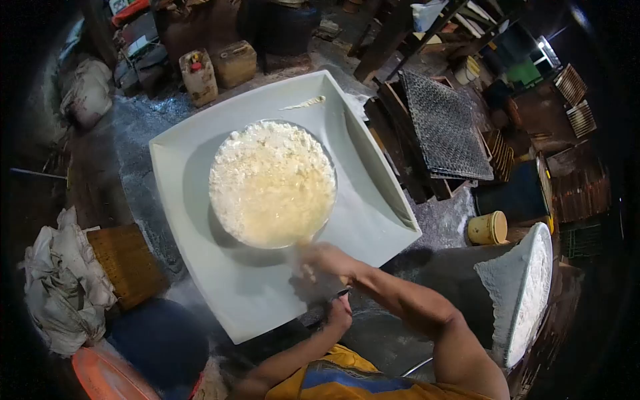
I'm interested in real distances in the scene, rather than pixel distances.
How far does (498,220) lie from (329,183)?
2.08 metres

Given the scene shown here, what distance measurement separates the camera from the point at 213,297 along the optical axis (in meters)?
0.38

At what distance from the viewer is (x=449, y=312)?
11.37 inches

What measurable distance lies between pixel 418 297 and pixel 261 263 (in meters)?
0.35

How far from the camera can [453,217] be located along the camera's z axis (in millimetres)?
1861

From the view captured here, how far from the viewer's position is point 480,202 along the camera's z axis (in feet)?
6.26

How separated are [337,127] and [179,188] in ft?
1.51

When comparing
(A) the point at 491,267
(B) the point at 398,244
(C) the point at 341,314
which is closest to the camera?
(C) the point at 341,314

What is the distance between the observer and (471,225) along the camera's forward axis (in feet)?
6.15

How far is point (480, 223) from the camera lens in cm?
173.2

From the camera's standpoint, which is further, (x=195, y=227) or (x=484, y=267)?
(x=484, y=267)

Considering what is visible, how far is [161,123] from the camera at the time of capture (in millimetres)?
1212

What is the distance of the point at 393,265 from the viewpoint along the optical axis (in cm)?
148.6

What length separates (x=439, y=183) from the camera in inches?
29.72

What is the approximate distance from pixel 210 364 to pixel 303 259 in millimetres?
1366

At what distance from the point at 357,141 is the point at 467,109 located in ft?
2.81

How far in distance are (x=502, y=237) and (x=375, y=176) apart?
214.4 centimetres

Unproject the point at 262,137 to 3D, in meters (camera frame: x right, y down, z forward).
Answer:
(-0.136, -0.150, 0.437)

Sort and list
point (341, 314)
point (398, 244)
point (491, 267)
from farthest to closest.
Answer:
point (491, 267), point (398, 244), point (341, 314)

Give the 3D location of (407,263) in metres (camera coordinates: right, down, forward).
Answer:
(0.703, 0.496, 1.566)

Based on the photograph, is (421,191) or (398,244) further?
(421,191)

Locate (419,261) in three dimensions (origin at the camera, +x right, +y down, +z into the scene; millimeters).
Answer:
(845, 507, 1618)
